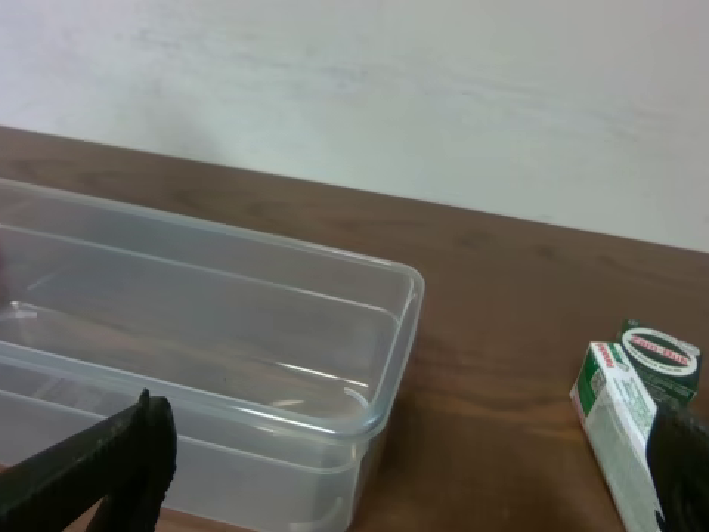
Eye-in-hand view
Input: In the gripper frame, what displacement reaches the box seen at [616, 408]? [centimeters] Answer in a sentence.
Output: The TCP reaches the box seen at [616, 408] after a tool-frame translation of 12.1 centimetres right, 12.4 centimetres down and 15.1 centimetres forward.
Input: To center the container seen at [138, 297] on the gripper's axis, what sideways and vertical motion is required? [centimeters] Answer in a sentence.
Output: The gripper should go 19.3 centimetres left and 9.0 centimetres down.
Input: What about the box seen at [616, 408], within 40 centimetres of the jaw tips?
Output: yes
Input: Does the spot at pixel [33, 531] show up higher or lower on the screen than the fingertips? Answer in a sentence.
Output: The spot at pixel [33, 531] is lower in the shot.
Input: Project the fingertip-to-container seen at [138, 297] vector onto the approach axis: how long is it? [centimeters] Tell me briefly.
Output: Estimated 22.2 centimetres.
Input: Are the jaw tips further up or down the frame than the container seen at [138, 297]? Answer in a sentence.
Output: The jaw tips are further down in the frame.
